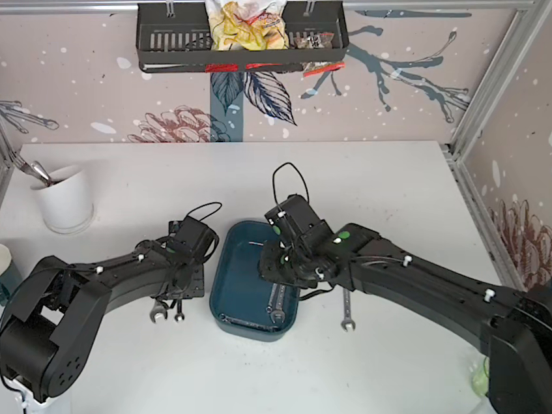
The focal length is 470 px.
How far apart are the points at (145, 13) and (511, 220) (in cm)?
92.2
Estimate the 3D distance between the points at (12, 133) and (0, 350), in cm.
85.1
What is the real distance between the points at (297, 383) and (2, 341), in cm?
55.8
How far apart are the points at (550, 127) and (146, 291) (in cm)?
85.5
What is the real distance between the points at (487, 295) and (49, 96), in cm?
100.5
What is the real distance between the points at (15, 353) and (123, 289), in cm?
14.3
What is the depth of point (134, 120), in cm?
122.6
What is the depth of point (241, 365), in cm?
88.0
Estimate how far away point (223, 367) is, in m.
0.881
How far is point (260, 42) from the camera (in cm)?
88.0
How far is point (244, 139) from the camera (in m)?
1.263
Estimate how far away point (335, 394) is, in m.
0.856
